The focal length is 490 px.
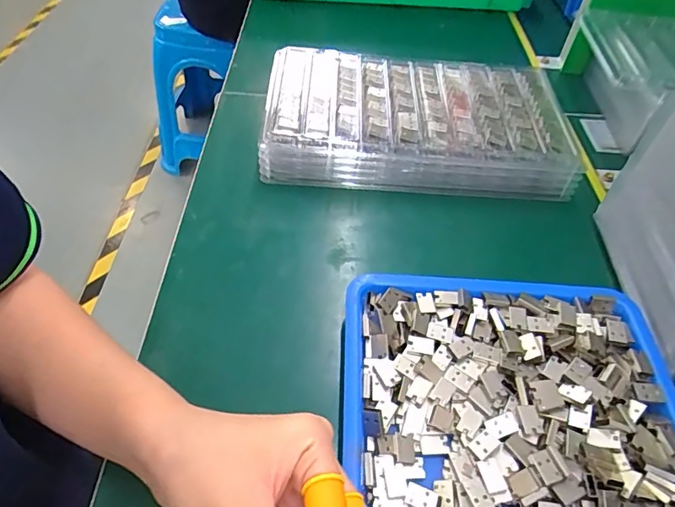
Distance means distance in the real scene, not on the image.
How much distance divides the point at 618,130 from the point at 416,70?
224 mm

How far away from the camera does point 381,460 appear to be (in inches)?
11.61

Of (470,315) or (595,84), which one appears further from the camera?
(595,84)

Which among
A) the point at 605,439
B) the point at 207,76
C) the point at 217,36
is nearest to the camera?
the point at 605,439

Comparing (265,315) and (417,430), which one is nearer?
(417,430)

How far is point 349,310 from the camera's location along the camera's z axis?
35.0 cm

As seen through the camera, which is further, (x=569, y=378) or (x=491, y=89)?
(x=491, y=89)

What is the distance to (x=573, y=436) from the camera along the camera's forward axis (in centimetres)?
30.0

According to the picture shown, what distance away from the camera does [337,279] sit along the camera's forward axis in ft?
1.304

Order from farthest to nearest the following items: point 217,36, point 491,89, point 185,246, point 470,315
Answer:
1. point 217,36
2. point 491,89
3. point 185,246
4. point 470,315

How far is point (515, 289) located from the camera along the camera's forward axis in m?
0.368

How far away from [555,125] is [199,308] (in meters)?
0.365

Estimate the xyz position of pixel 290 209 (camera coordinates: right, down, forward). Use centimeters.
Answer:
(-4.4, -4.1, 45.2)

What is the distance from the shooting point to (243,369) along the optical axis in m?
0.339

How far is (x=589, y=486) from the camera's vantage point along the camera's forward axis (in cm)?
28.2

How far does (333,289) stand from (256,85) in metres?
0.331

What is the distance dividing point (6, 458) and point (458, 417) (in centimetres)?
25.9

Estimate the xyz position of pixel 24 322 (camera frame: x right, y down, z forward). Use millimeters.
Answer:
(-191, 42, 294)

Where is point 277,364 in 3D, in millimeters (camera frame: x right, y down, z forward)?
(-43, 79, 345)

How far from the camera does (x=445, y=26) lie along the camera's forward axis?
0.731m

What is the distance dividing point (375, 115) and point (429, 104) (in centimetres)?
6.1

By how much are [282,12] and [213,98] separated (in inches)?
41.91

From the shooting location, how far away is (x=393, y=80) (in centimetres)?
51.1
